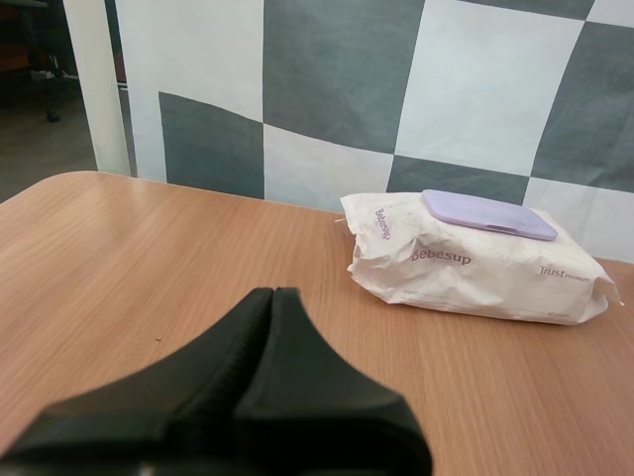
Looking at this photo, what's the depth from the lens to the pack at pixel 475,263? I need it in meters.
It's about 0.302 meters away.
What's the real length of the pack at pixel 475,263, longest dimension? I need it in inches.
My estimate is 7.9 inches.
